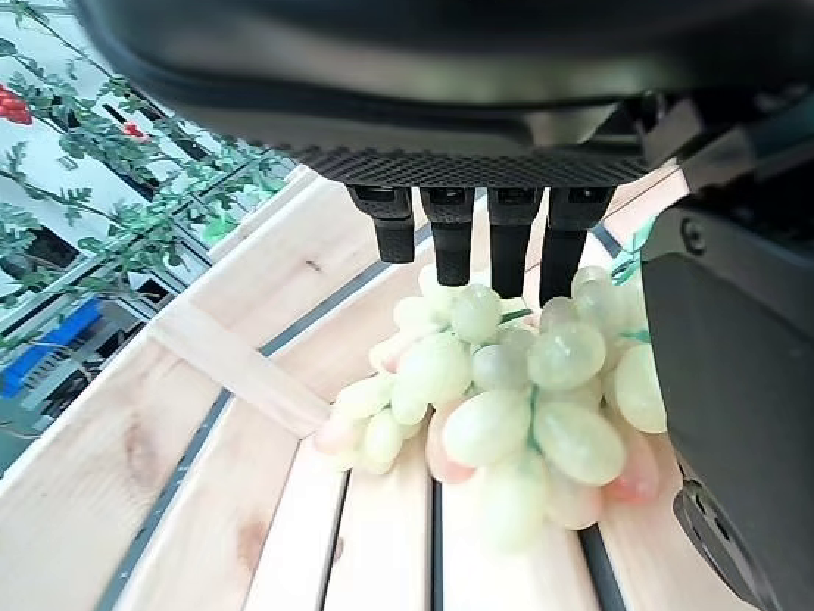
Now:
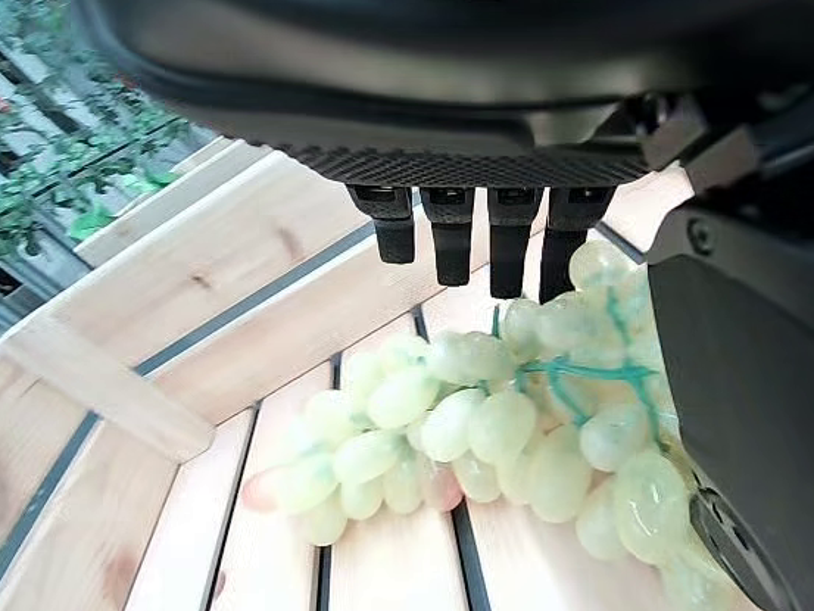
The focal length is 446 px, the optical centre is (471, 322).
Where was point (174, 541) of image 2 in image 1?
[298, 508]
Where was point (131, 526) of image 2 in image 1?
[261, 493]
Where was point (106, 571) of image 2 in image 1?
[240, 533]
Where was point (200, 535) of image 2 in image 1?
[320, 503]
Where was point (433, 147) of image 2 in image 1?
on the gripper
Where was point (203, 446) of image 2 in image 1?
[321, 423]
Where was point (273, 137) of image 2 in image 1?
on the gripper
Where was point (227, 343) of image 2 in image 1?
[337, 324]
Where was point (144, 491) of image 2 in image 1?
[271, 461]
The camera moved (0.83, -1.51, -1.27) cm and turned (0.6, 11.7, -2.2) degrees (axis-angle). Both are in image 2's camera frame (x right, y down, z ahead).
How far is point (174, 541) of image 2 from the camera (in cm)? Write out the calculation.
Same point in image 1: (298, 508)
Lens distortion: small
With the camera's turn undone = (298, 508) rotated by (-0.6, -11.7, 2.2) degrees = (173, 525)
Disparity in y = 525 - 541 = -16 px
Pixels from centre = 525 - 322 = 203 px
Depth = (focal length · move down - pixels from centre · move ahead) / disparity = (446 · (-1.51) - 203 · (-1.27)) / (-16) = (-673.46 - (-257.81)) / (-16) = -415.65 / (-16) = 26.0 cm
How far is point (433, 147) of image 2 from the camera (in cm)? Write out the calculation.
Same point in image 1: it moves with the camera, so can't triangulate
Depth ≈ 6.2 cm
